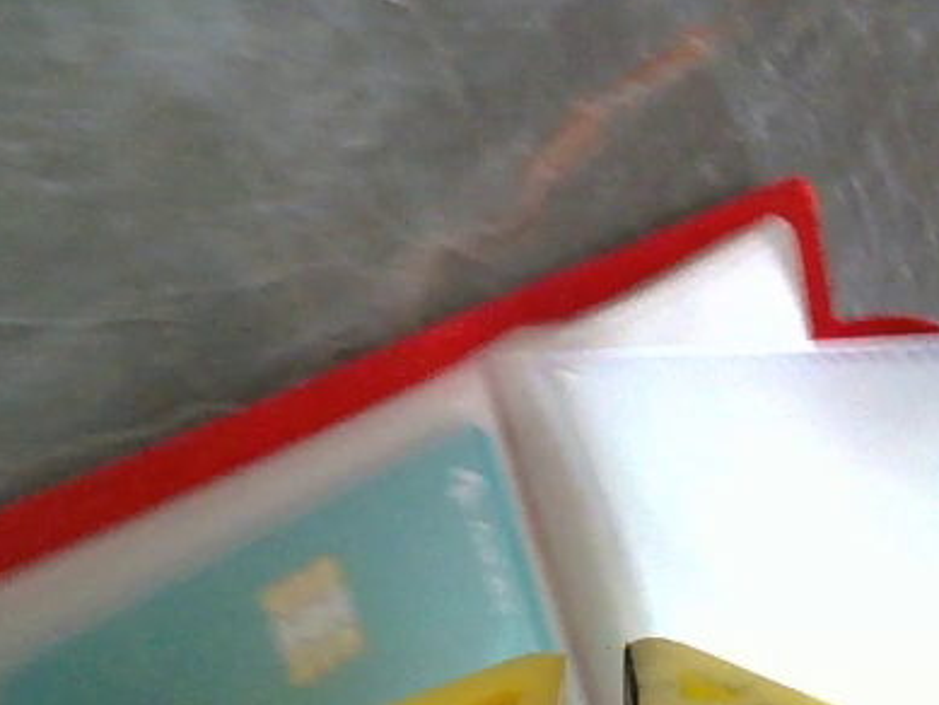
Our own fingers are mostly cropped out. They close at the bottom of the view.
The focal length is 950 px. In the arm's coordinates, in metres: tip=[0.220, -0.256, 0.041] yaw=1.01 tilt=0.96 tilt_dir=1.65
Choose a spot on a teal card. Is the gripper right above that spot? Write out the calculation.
Teal card: pixel (392, 592)
Where the gripper would land: (469, 660)
Gap right in the picture ≈ -0.010 m
Gap up in the picture ≈ 0.009 m
Picture right, in the arm's axes = (cos(yaw), sin(yaw)) = (cos(1.01), sin(1.01)) = (0.532, 0.847)
Picture up, in the arm's axes = (-sin(yaw), cos(yaw)) = (-0.847, 0.532)
Move = gap right · picture right + gap up · picture up = -0.010 · (0.532, 0.847) + 0.009 · (-0.847, 0.532) = (-0.013, -0.004) m
Target = tip + move = (0.220, -0.256) + (-0.013, -0.004) = (0.207, -0.260) m
Length of the move = √((-0.013)² + (-0.004)²) = 0.014 m
Lined up (within 0.02 m)? 0.014 < 0.02, so yes
